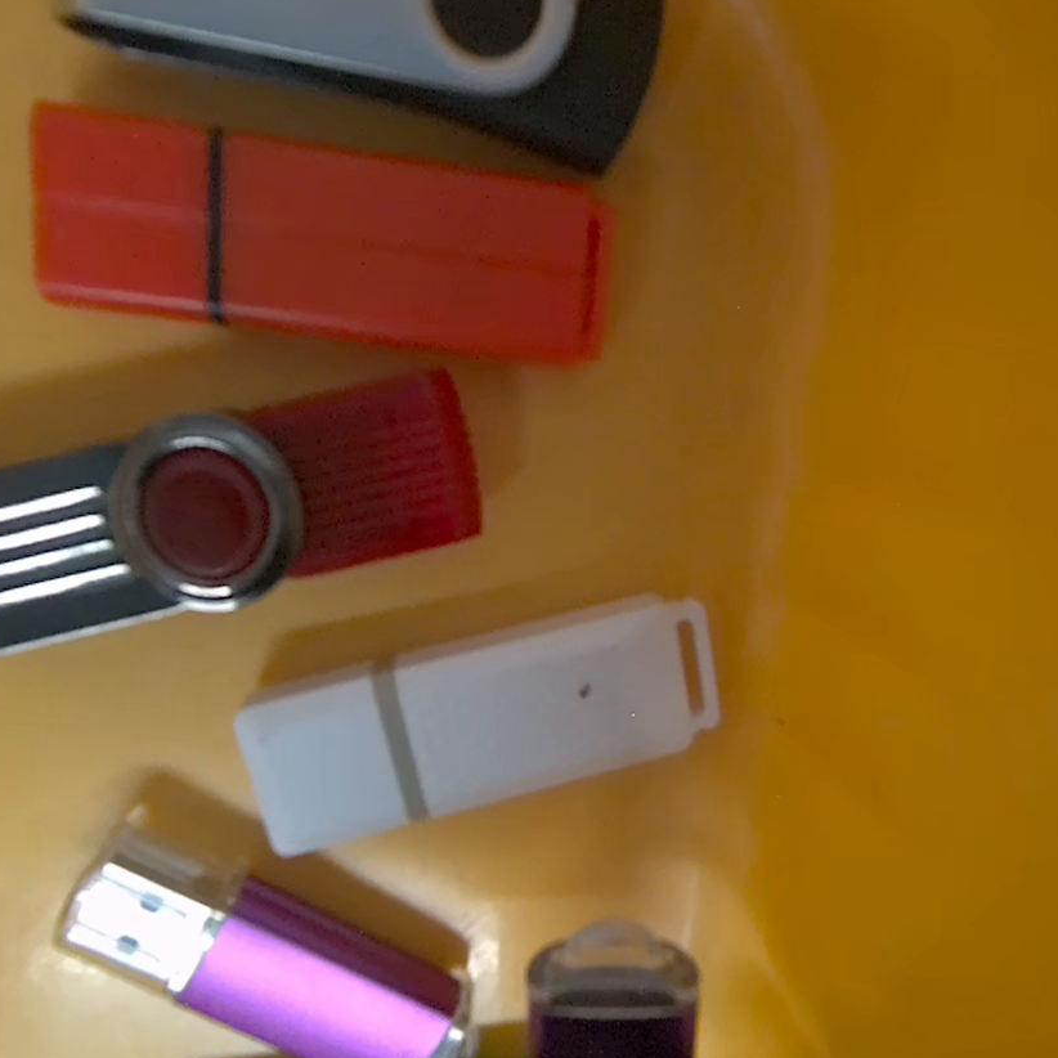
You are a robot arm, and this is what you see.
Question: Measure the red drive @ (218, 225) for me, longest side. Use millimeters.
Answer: 55 millimeters.

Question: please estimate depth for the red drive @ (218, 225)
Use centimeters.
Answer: 8.4 centimeters.

